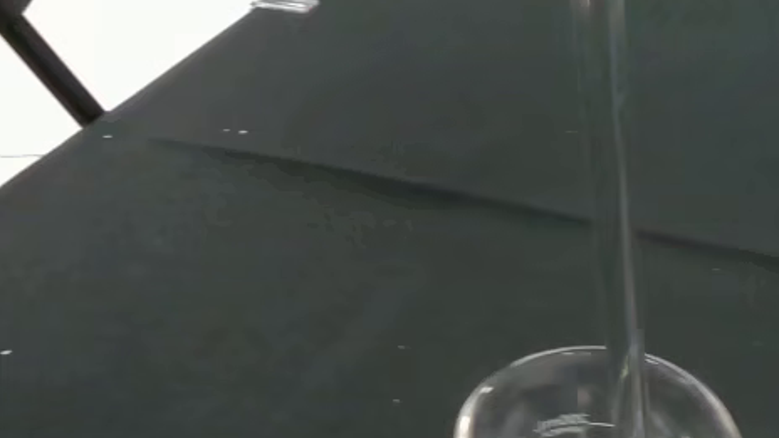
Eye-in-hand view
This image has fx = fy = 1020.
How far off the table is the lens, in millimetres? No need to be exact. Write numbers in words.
Two hundred eighty-two millimetres.
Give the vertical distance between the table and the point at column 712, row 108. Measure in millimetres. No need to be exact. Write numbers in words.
Zero millimetres.
